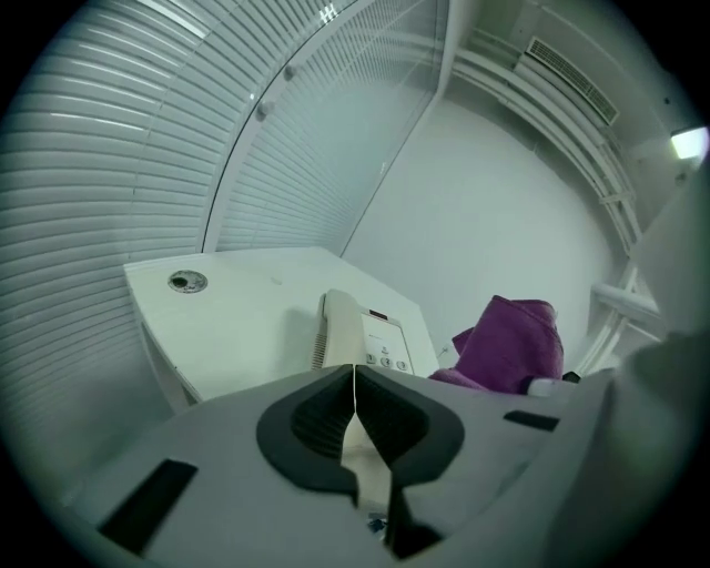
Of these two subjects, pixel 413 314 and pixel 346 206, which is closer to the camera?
pixel 413 314

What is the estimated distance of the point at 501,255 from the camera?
1.112 metres

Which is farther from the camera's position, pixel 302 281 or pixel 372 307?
pixel 372 307

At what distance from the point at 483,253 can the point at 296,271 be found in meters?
1.384

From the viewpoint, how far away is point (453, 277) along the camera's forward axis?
1.221 m

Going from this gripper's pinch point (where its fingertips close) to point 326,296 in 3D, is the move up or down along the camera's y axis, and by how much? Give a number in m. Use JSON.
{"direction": "up", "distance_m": 0.033}

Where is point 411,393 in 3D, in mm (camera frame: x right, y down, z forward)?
(27, 52, 69)

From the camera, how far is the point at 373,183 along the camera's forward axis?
107.9 cm

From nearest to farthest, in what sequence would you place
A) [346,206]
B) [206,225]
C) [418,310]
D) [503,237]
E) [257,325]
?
[257,325] < [206,225] < [418,310] < [346,206] < [503,237]

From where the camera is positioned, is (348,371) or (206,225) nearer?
(348,371)

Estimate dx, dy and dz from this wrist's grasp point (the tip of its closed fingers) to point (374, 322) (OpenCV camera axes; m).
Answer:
(0.027, 0.012, 0.167)

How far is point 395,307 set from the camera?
0.627 metres

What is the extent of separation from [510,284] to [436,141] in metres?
1.346

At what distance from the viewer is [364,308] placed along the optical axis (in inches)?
11.40

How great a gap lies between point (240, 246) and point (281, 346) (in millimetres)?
360

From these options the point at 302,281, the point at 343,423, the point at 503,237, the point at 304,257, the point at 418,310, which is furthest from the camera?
the point at 503,237

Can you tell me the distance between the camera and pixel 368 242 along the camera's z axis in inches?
50.83

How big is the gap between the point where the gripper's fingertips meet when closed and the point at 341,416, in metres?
0.040

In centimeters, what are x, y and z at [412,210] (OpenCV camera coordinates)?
(44.4, -55.7, 117.8)

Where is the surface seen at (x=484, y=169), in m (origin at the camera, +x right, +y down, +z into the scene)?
(1.054, -0.925, 0.996)

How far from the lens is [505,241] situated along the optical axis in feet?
3.567

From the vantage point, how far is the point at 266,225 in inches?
18.90

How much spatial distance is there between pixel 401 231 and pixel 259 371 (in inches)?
49.57

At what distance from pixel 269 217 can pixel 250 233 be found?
3.07 inches

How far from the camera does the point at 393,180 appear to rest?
1.157 metres

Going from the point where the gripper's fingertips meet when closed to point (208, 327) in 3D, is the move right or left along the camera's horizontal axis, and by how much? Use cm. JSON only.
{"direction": "left", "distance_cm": 20.2}

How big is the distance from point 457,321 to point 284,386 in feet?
5.085
